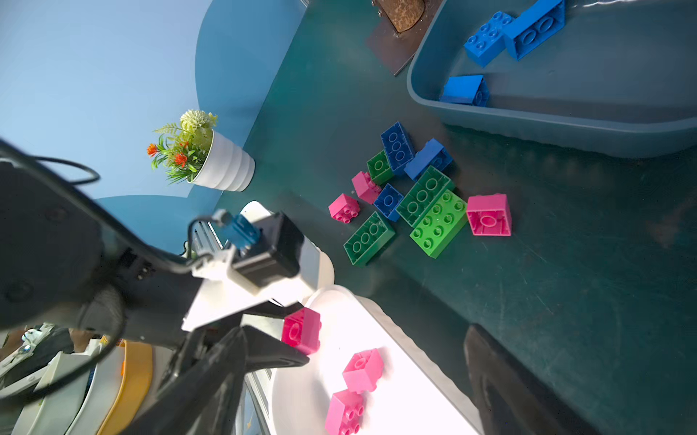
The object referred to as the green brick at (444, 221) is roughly 6cm long.
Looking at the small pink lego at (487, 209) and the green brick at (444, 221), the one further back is the green brick.
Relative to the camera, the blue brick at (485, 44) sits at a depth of 28cm.
